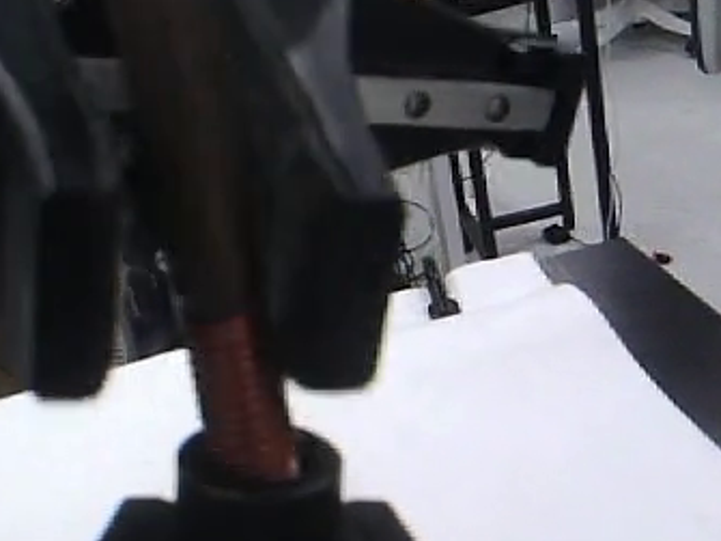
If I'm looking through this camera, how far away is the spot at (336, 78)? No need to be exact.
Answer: 0.1 m
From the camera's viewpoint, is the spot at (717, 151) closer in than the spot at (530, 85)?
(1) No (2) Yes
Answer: 1
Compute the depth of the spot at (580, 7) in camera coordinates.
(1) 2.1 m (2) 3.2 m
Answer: 1
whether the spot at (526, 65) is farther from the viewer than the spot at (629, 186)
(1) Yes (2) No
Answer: 2
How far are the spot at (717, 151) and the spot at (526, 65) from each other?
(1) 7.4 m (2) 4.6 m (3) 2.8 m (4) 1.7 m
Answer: 3
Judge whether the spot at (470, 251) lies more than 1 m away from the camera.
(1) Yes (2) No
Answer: 1
